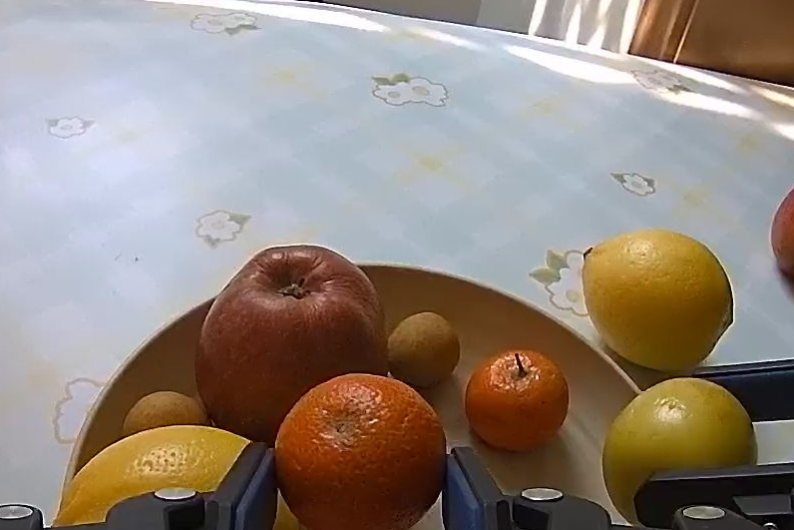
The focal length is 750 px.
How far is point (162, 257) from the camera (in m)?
0.305
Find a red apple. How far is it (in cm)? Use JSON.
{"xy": [299, 318], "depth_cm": 21.1}
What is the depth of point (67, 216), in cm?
31.5
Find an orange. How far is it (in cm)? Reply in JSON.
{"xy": [360, 449], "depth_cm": 14.2}
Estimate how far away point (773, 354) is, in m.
0.311
